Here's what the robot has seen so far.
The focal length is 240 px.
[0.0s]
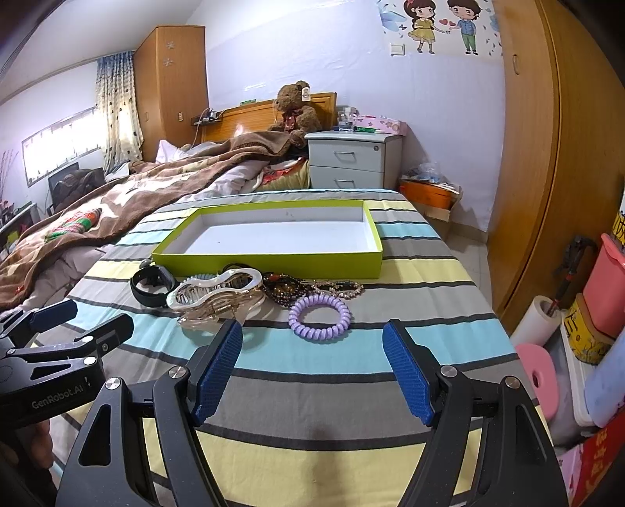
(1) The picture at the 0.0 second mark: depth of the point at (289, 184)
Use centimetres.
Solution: Around 112.4 cm.
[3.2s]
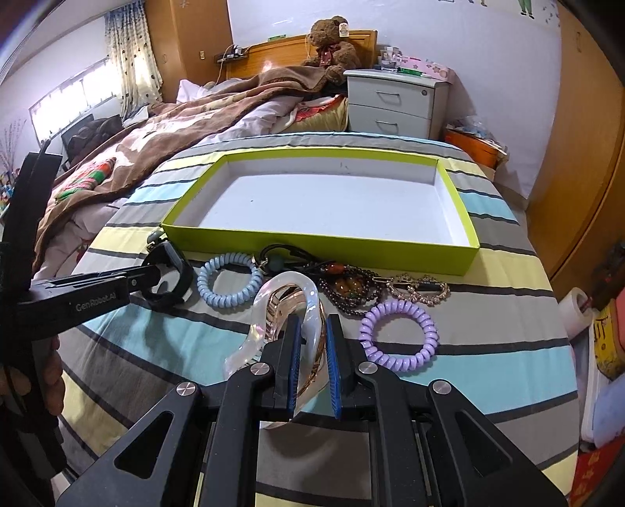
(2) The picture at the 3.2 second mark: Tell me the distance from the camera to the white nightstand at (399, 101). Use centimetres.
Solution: Around 77.5 cm.
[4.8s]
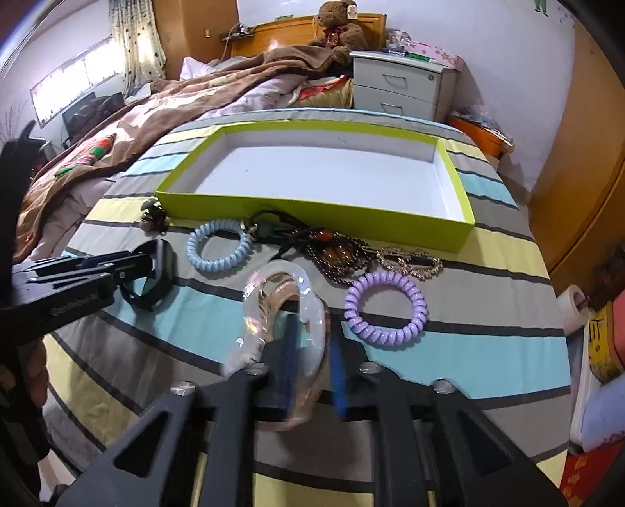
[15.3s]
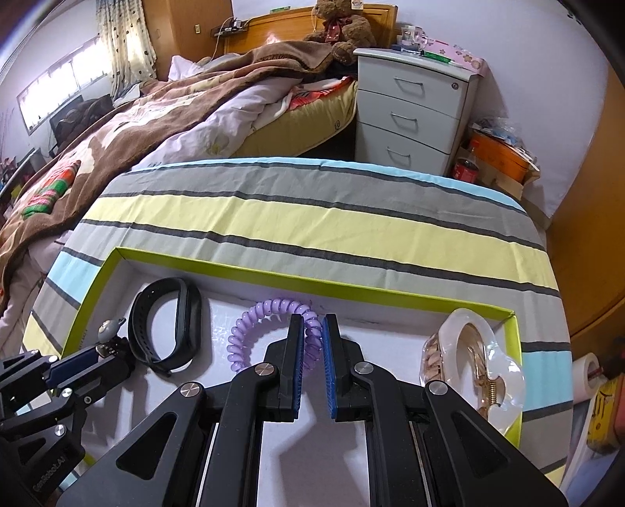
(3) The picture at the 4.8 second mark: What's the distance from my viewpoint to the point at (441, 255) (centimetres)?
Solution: Around 17.1 cm.
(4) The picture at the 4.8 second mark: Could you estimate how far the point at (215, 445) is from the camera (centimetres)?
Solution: Around 4.3 cm.
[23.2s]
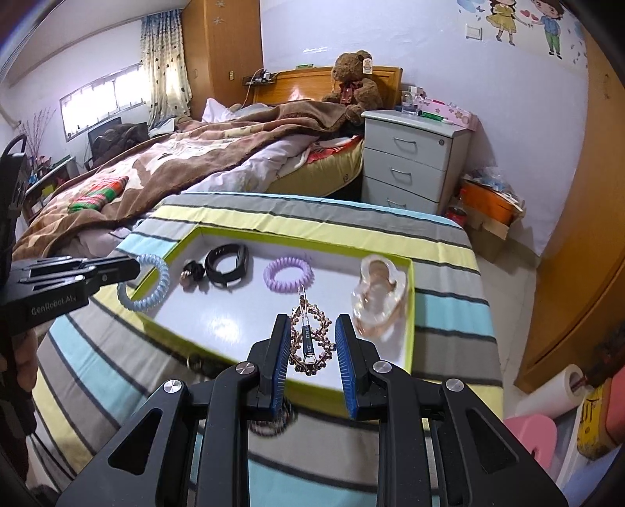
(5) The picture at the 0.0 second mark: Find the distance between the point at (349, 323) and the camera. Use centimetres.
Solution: Around 19.9 cm.
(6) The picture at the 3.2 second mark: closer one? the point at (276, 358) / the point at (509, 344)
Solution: The point at (276, 358).
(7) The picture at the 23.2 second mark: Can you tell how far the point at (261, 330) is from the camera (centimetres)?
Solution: Around 22.0 cm.
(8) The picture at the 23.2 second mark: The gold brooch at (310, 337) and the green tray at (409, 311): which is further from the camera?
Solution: The green tray.
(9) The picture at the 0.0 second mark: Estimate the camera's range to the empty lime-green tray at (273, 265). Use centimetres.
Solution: Around 25.1 cm.
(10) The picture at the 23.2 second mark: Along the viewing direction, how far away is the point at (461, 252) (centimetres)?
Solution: Around 29.6 cm.
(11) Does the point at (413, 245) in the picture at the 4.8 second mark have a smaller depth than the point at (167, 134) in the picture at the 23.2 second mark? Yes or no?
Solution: Yes.
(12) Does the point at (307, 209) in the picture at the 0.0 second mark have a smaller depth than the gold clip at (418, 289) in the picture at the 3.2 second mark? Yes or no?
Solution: No.
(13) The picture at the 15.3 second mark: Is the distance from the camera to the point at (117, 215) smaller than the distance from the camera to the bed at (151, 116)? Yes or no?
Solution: Yes.
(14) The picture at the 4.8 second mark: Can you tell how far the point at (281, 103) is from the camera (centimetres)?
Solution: Around 74.3 cm.
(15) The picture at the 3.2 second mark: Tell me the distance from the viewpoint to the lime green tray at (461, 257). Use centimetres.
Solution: Around 16.0 cm.
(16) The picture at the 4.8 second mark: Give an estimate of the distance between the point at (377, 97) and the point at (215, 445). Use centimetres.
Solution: Around 114.0 cm.
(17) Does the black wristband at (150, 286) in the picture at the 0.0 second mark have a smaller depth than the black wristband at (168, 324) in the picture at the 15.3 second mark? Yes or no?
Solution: No.
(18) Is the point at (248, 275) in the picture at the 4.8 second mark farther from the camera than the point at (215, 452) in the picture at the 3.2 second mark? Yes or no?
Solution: Yes.
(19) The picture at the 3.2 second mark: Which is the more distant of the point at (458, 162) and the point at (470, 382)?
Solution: The point at (458, 162).
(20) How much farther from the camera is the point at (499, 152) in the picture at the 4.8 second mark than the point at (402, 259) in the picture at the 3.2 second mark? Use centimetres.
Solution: 61.9 cm.
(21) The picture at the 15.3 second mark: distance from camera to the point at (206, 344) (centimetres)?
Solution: Around 13.0 cm.
